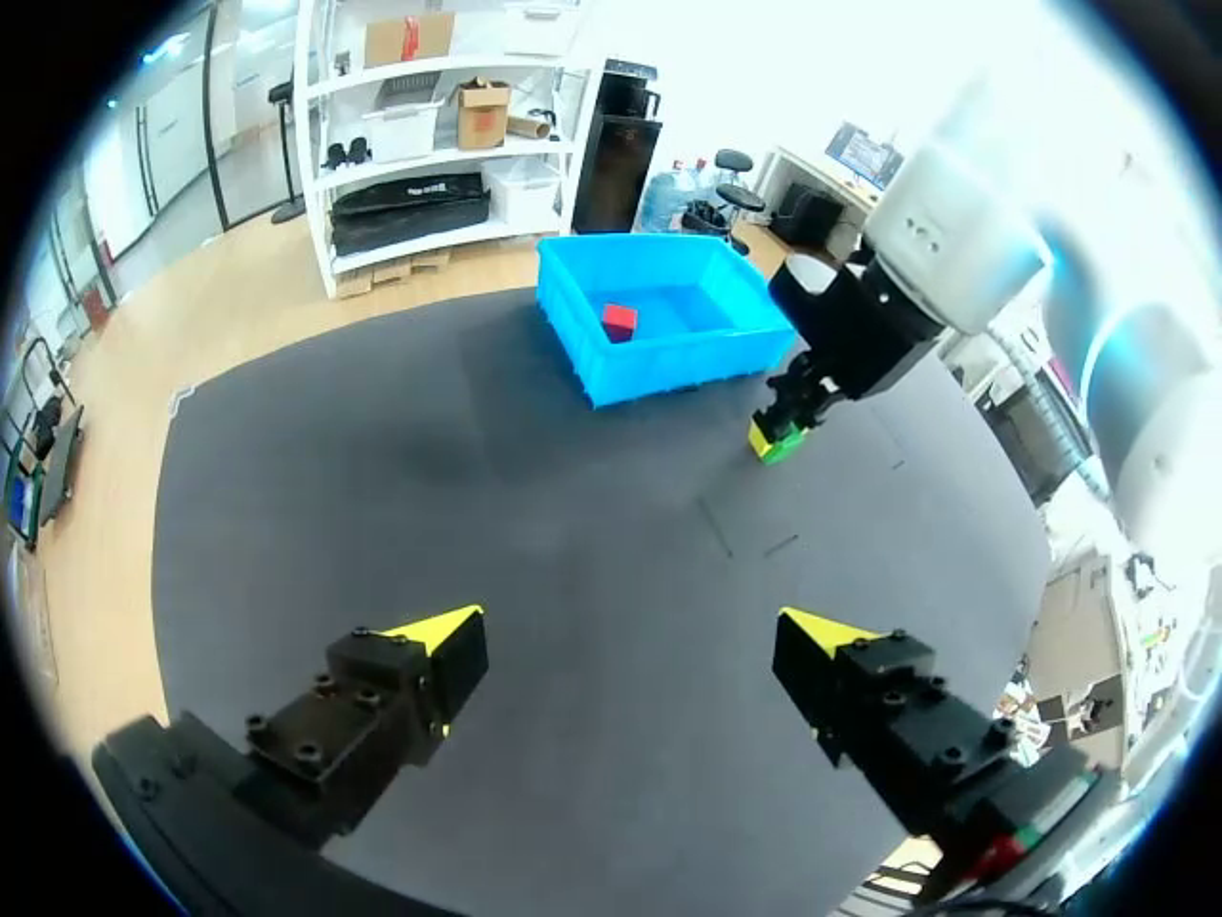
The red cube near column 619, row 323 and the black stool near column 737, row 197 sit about 207.1 centimeters from each other.
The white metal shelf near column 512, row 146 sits 111.7 centimeters from the camera.
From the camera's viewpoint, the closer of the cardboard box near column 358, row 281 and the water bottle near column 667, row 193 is the cardboard box.
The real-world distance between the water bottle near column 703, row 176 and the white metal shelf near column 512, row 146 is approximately 120.8 centimeters.
